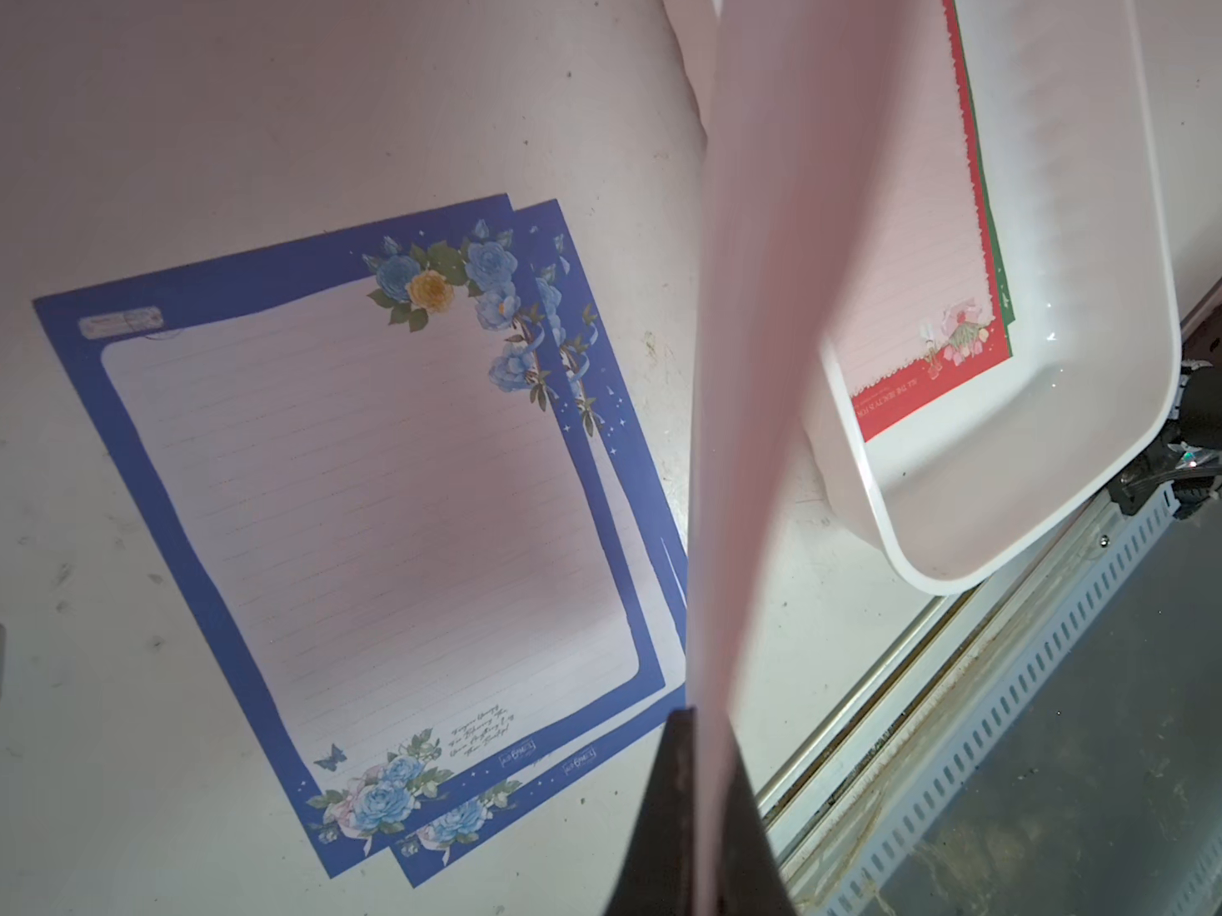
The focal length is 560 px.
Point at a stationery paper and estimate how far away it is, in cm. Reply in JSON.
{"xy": [358, 406], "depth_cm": 23.6}
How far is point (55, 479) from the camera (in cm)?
20.2
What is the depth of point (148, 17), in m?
0.201
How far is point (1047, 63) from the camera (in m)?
0.330
